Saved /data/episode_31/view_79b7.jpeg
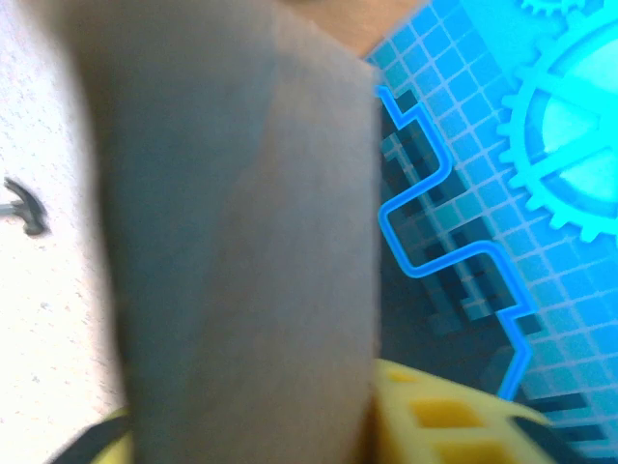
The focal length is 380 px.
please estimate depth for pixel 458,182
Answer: 54.4 centimetres
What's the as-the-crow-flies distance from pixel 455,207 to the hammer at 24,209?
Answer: 54.1 centimetres
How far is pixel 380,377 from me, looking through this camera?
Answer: 7.8 centimetres
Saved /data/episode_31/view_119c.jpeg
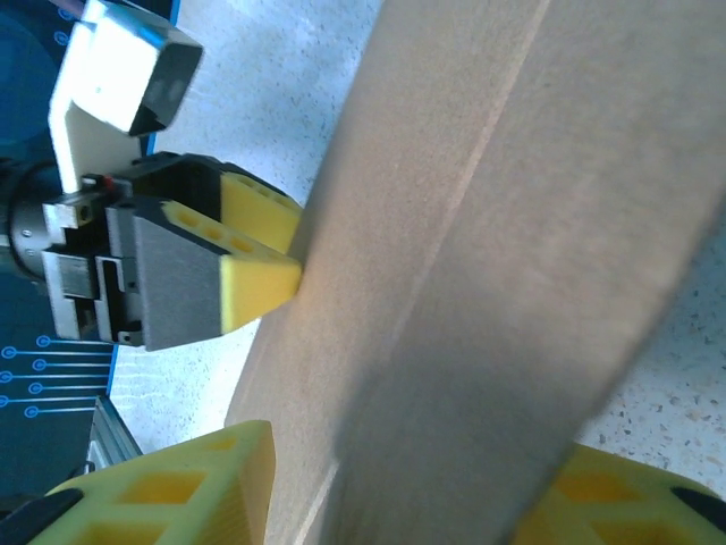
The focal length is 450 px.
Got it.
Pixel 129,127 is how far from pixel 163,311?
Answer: 7.4 centimetres
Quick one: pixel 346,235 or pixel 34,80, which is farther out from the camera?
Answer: Pixel 34,80
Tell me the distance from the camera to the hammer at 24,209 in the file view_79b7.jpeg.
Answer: 40.3 centimetres
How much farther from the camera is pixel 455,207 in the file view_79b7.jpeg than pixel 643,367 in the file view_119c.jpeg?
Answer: 40.7 centimetres
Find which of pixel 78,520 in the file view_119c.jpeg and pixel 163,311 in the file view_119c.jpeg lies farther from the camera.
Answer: Pixel 163,311 in the file view_119c.jpeg
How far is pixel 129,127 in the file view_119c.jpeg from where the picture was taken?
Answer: 17.5 centimetres
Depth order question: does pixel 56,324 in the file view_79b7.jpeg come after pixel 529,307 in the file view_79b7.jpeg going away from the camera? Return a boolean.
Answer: False
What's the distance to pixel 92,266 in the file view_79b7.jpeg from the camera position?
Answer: 43.3 centimetres
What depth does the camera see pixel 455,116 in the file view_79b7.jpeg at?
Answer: 53.2 centimetres
